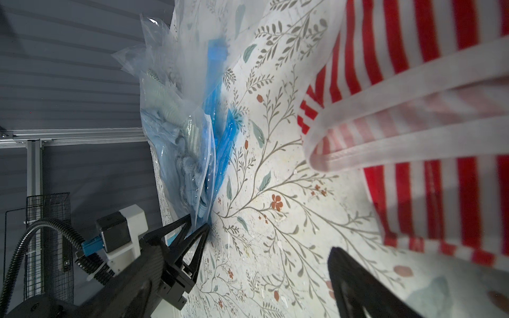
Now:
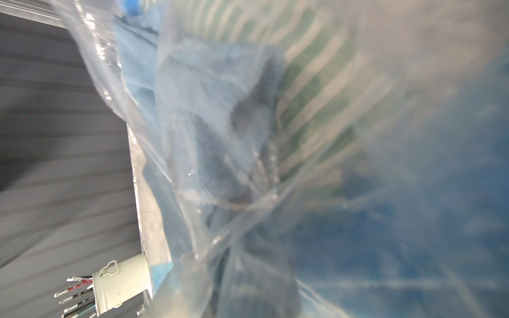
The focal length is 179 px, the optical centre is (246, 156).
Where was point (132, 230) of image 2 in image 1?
hidden
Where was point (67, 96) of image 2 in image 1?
[122, 181]
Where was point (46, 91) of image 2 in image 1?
[111, 181]
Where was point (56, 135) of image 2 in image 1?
[115, 207]
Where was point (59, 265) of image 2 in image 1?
hidden
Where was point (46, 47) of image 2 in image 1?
[112, 156]
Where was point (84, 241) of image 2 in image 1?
hidden
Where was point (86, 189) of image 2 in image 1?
hidden
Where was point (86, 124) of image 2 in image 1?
[132, 196]
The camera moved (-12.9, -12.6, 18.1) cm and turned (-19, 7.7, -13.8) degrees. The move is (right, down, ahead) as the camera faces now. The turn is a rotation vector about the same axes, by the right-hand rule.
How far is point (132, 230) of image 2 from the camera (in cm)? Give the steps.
Match in image 1: hidden, so can't triangulate
Estimated depth ≈ 58.6 cm
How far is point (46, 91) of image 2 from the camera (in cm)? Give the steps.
Match in image 1: (111, 181)
Lens distortion: small
Without the rotation = (111, 181) rotated by (19, -7.7, 13.8) degrees = (67, 79)
Shift in x = 67 - 46 = 21 px
Pixels from centre = 67 - 246 = -179 px
Depth = (focal length * move right - pixels from centre * move ahead) / shift = (179 * (-12.9) - (-179) * 18.1) / 21 = (-2309.1 - (-3239.9)) / 21 = 930.8 / 21 = 44.3 cm
